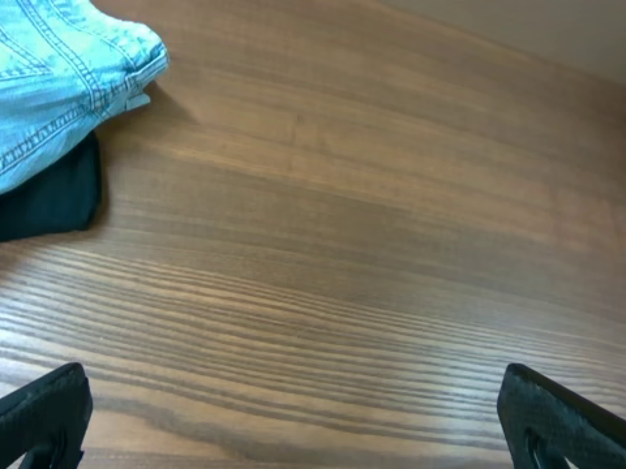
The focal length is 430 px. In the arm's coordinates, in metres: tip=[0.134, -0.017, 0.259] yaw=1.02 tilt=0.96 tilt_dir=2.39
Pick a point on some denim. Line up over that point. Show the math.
Denim: pixel (8, 72)
Going straight down, the gripper lands at: (198, 432)
Gap right in the image ≈ -0.180 m
Gap up in the image ≈ 0.243 m
Image right, in the arm's axes = (cos(yaw), sin(yaw)) = (cos(1.02), sin(1.02)) = (0.523, 0.852)
Image up, in the arm's axes = (-sin(yaw), cos(yaw)) = (-0.852, 0.523)
Move = gap right × image right + gap up × image up = -0.180 × (0.523, 0.852) + 0.243 × (-0.852, 0.523) = (-0.301, -0.026) m
Goal = tip + move = (0.134, -0.017) + (-0.301, -0.026) = (-0.167, -0.043) m
Length of the move = √((-0.301)² + (-0.026)²) = 0.302 m
Lined up to begin with (within 0.02 m)? 0.302 ≥ 0.02, so no
